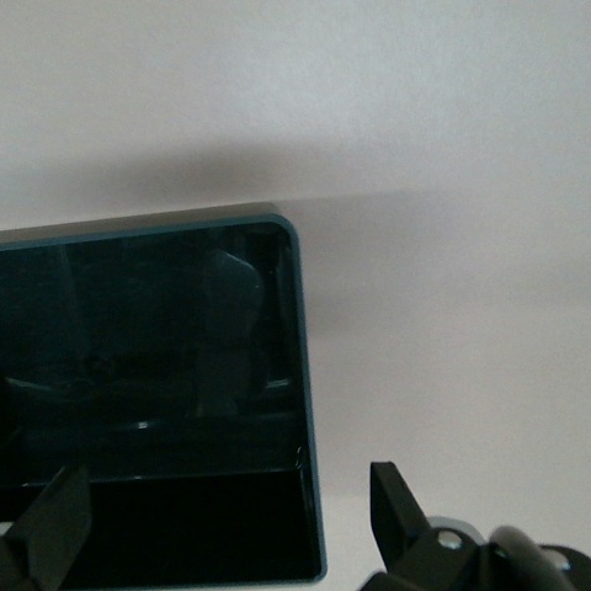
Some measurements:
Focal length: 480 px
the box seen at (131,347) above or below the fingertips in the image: above
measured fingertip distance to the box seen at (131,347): 9 in
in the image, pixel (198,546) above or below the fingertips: below
